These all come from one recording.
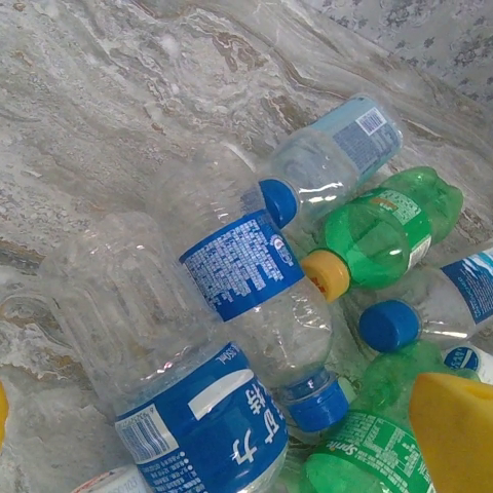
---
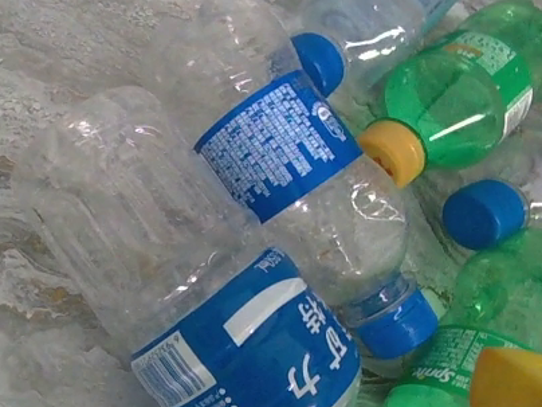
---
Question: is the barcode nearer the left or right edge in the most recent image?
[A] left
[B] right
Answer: A

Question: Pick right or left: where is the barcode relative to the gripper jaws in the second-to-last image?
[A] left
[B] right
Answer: A

